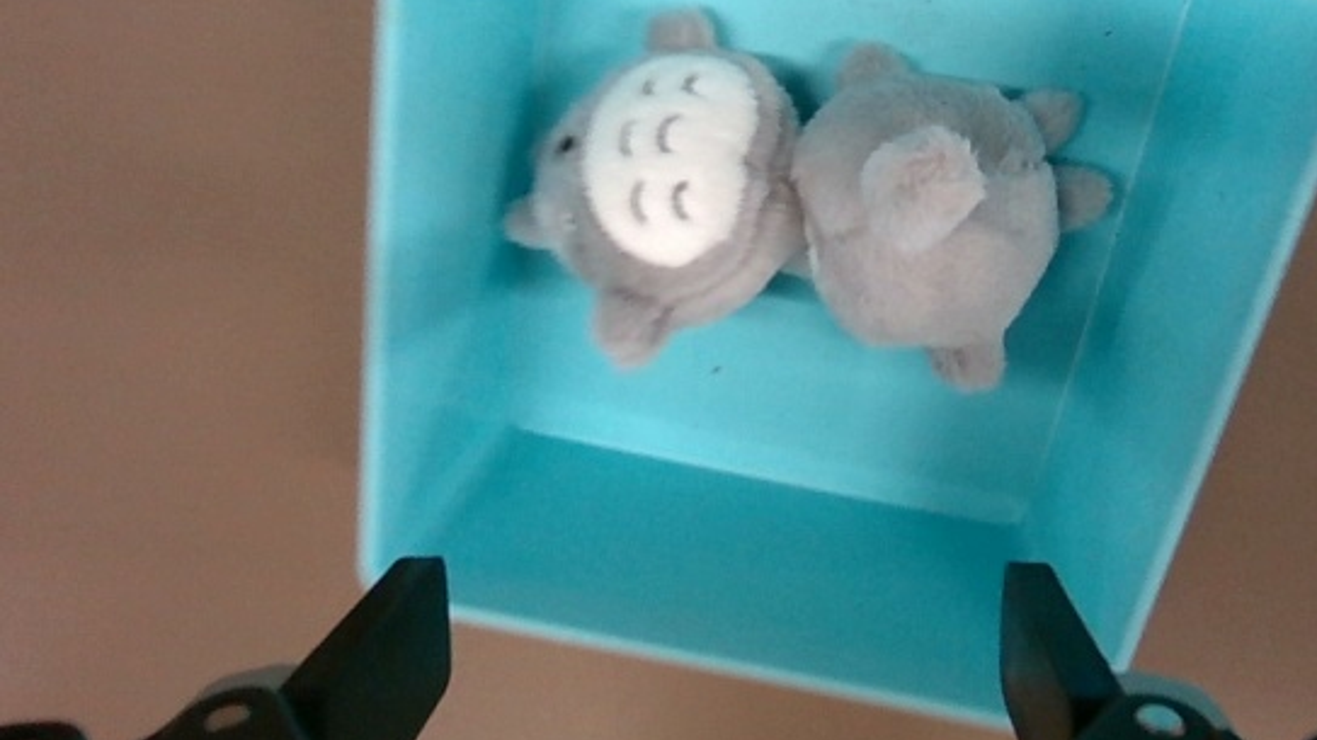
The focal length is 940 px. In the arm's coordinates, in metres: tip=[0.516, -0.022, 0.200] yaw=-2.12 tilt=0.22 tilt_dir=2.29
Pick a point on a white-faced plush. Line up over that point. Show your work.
White-faced plush: pixel (670, 190)
Where the gripper would land: (790, 266)
Error right in the image ≈ -0.030 m
Error up in the image ≈ 0.047 m
Image right, in the arm's axes = (cos(yaw), sin(yaw)) = (cos(-2.12), sin(-2.12)) = (-0.522, -0.853)
Image up, in the arm's axes = (-sin(yaw), cos(yaw)) = (0.853, -0.522)
Move = error right * image right + error up * image up = -0.030 * (-0.522, -0.853) + 0.047 * (0.853, -0.522) = (0.056, 0.001) m
New position = tip + move = (0.516, -0.022) + (0.056, 0.001) = (0.572, -0.021) m
Length of the move = sqrt(0.056^2 + 0.001^2) = 0.056 m
Already lined up (within 0.02 m)? 0.056 >= 0.02, so no
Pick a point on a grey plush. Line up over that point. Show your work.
Grey plush: pixel (934, 224)
Where the gripper would land: (790, 266)
Error right in the image ≈ 0.044 m
Error up in the image ≈ 0.042 m
Image right, in the arm's axes = (cos(yaw), sin(yaw)) = (cos(-2.12), sin(-2.12)) = (-0.522, -0.853)
Image up, in the arm's axes = (-sin(yaw), cos(yaw)) = (0.853, -0.522)
Move = error right * image right + error up * image up = 0.044 * (-0.522, -0.853) + 0.042 * (0.853, -0.522) = (0.013, -0.059) m
New position = tip + move = (0.516, -0.022) + (0.013, -0.059) = (0.529, -0.081) m
Length of the move = sqrt(0.013^2 + (-0.059)^2) = 0.060 m
Already lined up (within 0.02 m)? 0.060 >= 0.02, so no
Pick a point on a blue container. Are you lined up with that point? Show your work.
Blue container: pixel (449, 107)
Where the gripper would land: (790, 266)
Error right in the image ≈ -0.098 m
Error up in the image ≈ 0.070 m
Image right, in the arm's axes = (cos(yaw), sin(yaw)) = (cos(-2.12), sin(-2.12)) = (-0.522, -0.853)
Image up, in the arm's axes = (-sin(yaw), cos(yaw)) = (0.853, -0.522)
Move = error right * image right + error up * image up = -0.098 * (-0.522, -0.853) + 0.070 * (0.853, -0.522) = (0.111, 0.047) m
New position = tip + move = (0.516, -0.022) + (0.111, 0.047) = (0.627, 0.025) m
Length of the move = sqrt(0.111^2 + 0.047^2) = 0.121 m
Lined up (within 0.02 m)? 0.121 >= 0.02, so no
